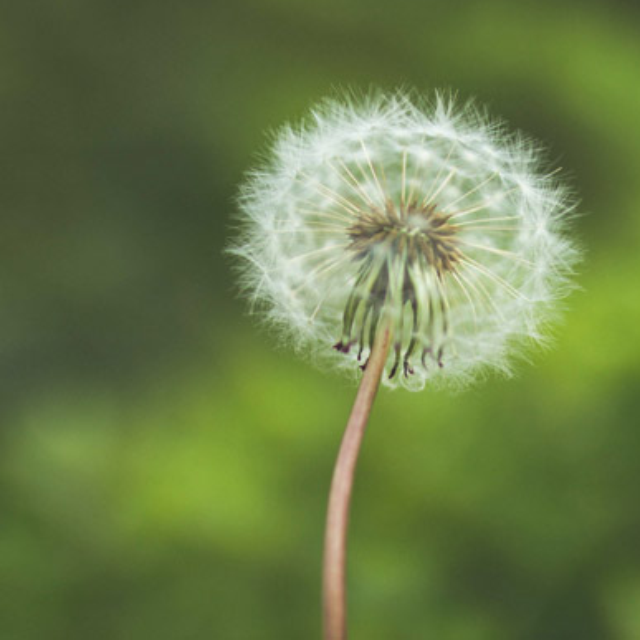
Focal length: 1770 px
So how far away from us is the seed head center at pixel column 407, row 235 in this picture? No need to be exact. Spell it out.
two hundred thirty-three millimetres
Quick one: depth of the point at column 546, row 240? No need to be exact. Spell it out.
two hundred fifty-four millimetres
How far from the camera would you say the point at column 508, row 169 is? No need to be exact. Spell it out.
two hundred sixty-five millimetres
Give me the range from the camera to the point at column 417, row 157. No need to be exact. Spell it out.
two hundred sixty-three millimetres
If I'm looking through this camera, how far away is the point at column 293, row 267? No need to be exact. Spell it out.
two hundred fifty-six millimetres
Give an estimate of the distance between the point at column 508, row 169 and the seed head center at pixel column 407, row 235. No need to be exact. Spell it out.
thirty-eight millimetres
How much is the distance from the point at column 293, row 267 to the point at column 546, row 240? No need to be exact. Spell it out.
thirty-seven millimetres
